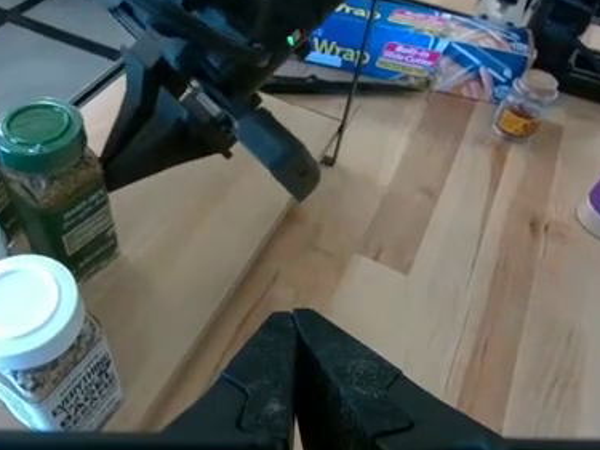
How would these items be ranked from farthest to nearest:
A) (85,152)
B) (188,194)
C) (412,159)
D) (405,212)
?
(412,159)
(405,212)
(188,194)
(85,152)

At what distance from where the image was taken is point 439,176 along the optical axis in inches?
19.26

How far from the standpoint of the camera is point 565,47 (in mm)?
573

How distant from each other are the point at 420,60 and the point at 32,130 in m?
0.422

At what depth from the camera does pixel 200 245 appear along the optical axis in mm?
343

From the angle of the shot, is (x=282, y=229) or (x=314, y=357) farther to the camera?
(x=282, y=229)

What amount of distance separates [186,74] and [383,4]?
0.355 meters

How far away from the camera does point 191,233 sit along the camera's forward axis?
0.349m

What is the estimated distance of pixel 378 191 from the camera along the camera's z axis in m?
0.466

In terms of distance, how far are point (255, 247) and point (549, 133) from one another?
36.0 cm

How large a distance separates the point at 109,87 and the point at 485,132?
1.195 ft

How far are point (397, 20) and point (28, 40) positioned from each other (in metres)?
1.875

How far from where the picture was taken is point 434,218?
453 mm

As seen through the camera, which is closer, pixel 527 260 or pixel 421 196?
pixel 527 260

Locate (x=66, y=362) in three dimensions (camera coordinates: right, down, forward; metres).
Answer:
(-0.092, 0.054, 0.192)

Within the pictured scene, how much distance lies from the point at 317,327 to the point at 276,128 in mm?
171

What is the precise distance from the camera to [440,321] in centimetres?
38.5

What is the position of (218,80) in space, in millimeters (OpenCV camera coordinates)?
(-44, -77, 276)

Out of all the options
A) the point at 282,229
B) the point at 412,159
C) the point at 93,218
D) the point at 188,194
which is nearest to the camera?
the point at 93,218

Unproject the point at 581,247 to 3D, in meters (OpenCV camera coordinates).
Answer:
(0.230, 0.019, 0.454)

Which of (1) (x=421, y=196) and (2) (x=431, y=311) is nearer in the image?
(2) (x=431, y=311)

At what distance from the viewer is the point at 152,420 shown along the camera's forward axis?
30.6cm

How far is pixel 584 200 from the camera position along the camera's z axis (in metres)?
0.492
